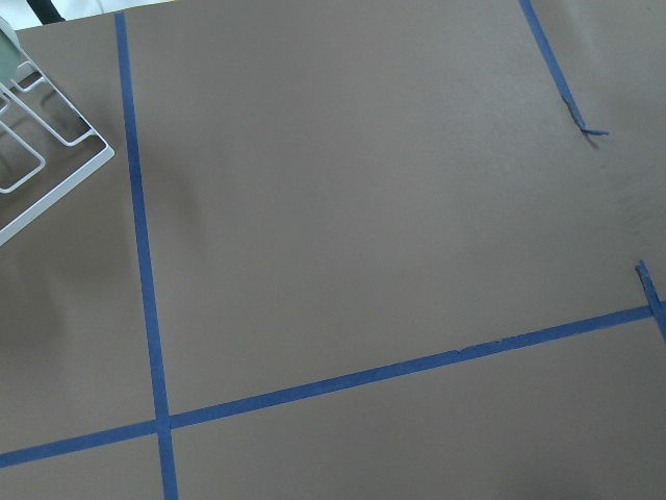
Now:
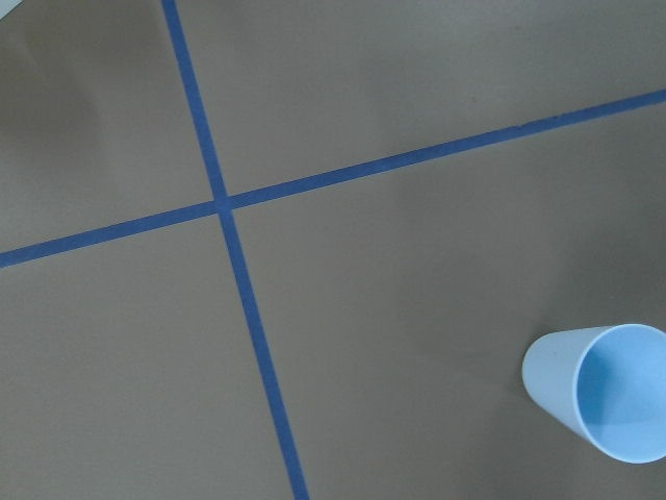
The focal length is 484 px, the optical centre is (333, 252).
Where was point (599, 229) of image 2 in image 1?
[546, 464]
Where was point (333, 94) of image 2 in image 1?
[278, 316]
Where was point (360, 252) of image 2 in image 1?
[291, 480]
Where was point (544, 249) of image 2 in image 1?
[485, 485]
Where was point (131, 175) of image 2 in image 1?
[84, 392]
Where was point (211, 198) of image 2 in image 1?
[153, 417]
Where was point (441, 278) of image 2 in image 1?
out of view
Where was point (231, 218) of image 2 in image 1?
[169, 438]
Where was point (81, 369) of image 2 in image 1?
out of view
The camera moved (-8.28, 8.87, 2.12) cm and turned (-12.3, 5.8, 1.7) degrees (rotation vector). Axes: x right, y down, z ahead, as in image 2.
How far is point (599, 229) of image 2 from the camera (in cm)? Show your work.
Same point in image 1: (546, 464)
Lens distortion: small
Without the rotation = (546, 464) rotated by (12.3, -5.8, -1.7) degrees = (482, 339)
Disparity in x = 482 - 599 = -117 px
Pixels from centre = 482 - 333 = 149 px
Depth = (focal length * move right - pixels from centre * move ahead) / disparity = (484 * (-8.28) - 149 * 2.12) / (-117) = (-4007.52 - 315.88) / (-117) = -4323.4 / (-117) = 37.0 cm
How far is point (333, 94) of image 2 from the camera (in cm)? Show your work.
Same point in image 1: (278, 316)
Lens distortion: small
Without the rotation = (278, 316) rotated by (12.3, -5.8, -1.7) degrees = (228, 214)
Disparity in y = 214 - 94 = 120 px
Pixels from centre = 214 - 252 = -38 px
Depth = (focal length * move down - pixels from centre * move ahead) / disparity = (484 * 8.87 - (-38) * 2.12) / 120 = (4293.08 - (-80.56)) / 120 = 4373.64 / 120 = 36.4 cm
